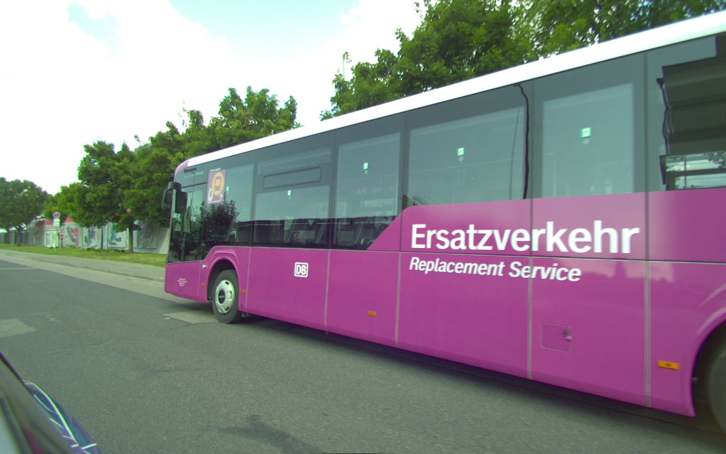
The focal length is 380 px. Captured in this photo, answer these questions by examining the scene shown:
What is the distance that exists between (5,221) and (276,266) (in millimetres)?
71227

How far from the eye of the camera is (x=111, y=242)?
38.8 meters

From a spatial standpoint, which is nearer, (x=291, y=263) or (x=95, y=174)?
(x=291, y=263)

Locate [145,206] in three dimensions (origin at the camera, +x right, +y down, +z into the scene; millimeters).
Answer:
(-13200, -1196, 23473)

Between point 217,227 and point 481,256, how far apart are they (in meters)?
5.66

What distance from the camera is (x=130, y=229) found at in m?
30.5

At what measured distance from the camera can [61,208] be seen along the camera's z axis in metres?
44.3

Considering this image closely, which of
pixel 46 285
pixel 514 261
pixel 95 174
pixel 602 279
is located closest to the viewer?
pixel 602 279

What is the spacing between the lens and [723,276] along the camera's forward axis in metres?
2.61

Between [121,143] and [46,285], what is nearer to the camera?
[46,285]

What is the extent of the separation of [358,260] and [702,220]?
3262 millimetres

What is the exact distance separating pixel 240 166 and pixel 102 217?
90.6ft

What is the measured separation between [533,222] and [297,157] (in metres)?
3.70

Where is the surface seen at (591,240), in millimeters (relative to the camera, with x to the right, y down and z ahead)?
(1952, 120, 3150)

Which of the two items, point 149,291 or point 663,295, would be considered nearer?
point 663,295

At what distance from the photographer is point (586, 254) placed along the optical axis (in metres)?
3.17

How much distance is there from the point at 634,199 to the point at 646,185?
0.13 metres

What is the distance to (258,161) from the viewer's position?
6469 millimetres

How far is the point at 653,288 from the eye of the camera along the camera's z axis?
284cm

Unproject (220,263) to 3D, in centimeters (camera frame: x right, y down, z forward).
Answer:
(-263, 71, 726)

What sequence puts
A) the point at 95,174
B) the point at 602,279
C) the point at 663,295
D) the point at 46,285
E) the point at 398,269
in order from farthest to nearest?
the point at 95,174, the point at 46,285, the point at 398,269, the point at 602,279, the point at 663,295

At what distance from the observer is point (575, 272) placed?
3.21 m

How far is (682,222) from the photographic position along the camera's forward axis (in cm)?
279
